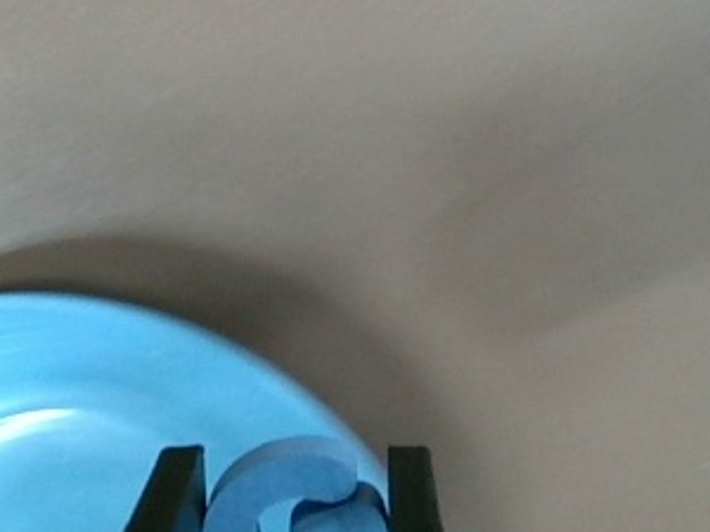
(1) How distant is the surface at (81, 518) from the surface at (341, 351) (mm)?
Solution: I'd say 85 millimetres.
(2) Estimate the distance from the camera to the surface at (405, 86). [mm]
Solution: It's roughly 217 millimetres from the lens.
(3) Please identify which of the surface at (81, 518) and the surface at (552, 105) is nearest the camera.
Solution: The nearer one is the surface at (552, 105).
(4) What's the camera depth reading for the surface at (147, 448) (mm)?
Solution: I'd estimate 245 millimetres.
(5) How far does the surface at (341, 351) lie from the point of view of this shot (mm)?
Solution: About 238 millimetres.
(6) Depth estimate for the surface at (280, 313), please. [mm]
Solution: Close to 236 millimetres.
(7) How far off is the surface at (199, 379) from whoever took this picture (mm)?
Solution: Approximately 230 millimetres.
